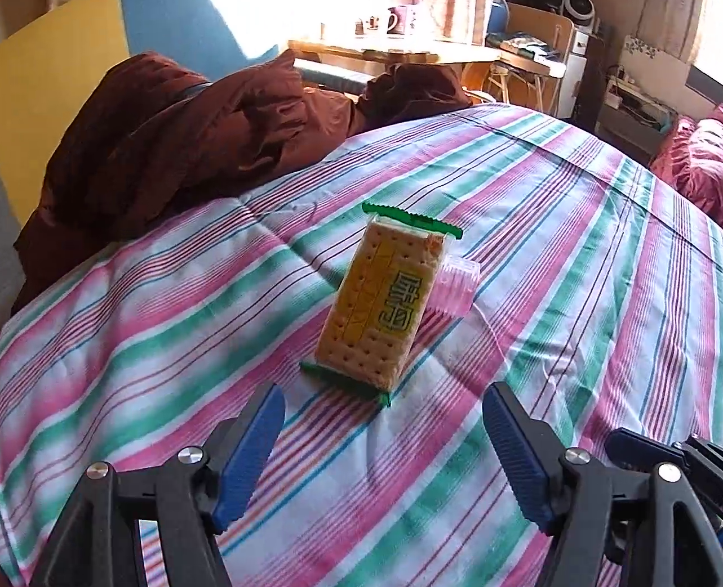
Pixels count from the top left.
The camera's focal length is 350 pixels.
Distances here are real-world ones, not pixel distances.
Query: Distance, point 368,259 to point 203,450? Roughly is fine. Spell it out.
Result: Fourteen centimetres.
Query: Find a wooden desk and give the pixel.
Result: 390,56
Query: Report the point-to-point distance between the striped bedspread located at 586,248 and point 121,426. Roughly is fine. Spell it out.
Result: Thirty-nine centimetres.
